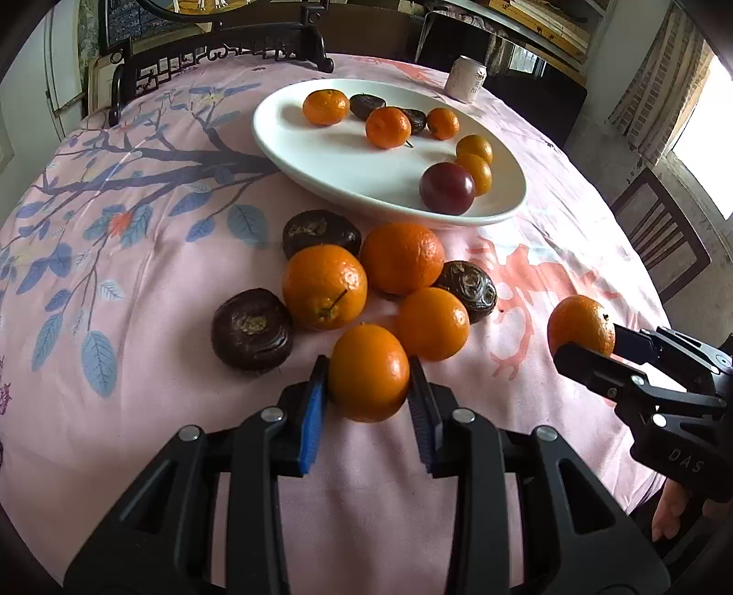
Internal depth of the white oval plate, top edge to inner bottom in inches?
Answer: 1.2
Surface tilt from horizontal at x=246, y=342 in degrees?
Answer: 3
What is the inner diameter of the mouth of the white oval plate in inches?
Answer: 9.6
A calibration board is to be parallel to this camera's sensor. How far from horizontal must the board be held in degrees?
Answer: 32
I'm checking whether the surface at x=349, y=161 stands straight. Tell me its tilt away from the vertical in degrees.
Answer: 89
